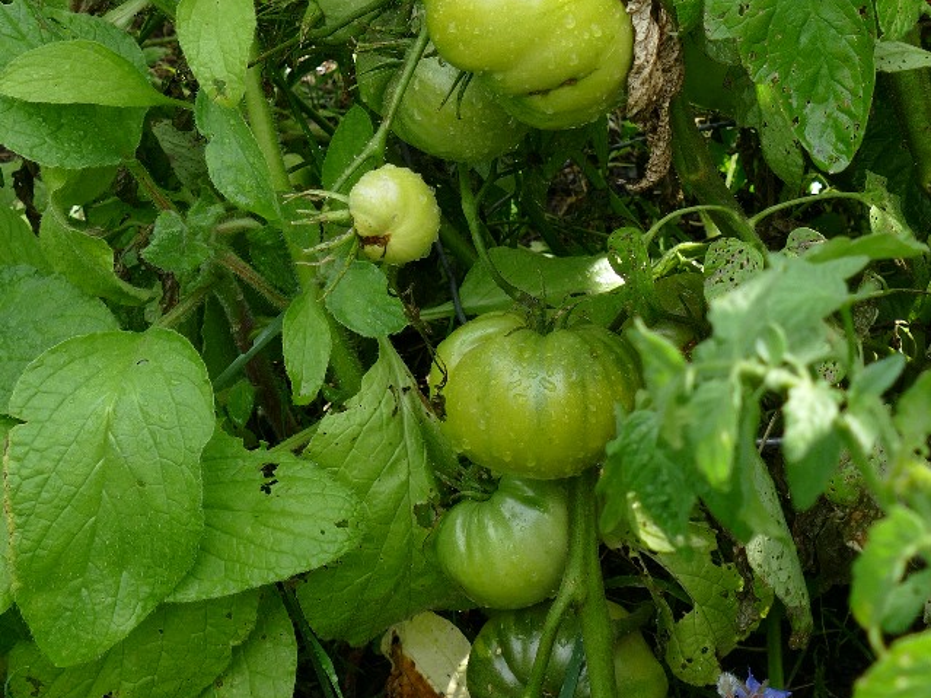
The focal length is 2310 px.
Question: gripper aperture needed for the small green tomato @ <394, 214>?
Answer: 2.9 cm

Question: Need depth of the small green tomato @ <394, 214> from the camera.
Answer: 78.3 cm

